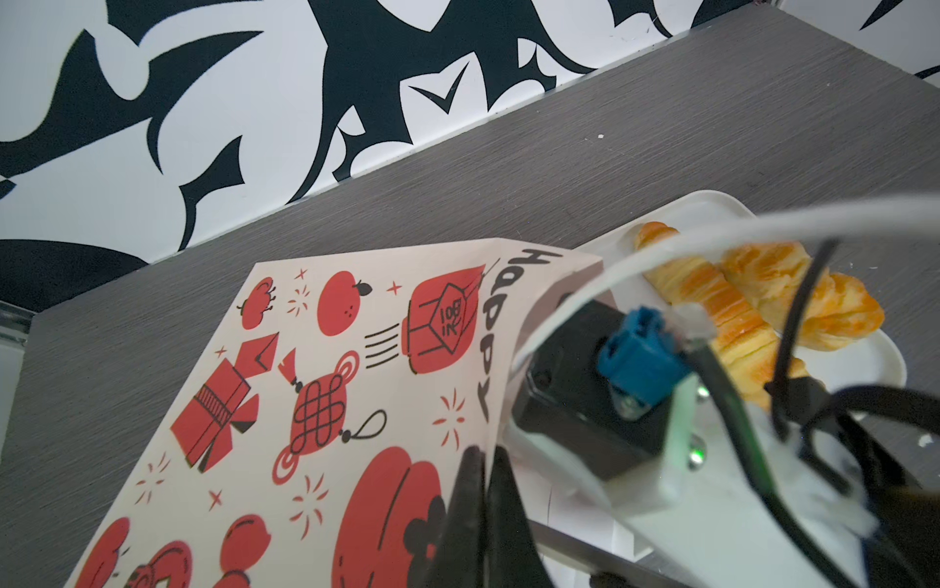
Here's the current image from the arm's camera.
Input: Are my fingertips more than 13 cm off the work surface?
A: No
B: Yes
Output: B
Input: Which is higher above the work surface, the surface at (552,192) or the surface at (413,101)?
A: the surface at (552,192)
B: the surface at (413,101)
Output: B
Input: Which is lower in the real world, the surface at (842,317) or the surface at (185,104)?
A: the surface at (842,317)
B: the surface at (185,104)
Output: A
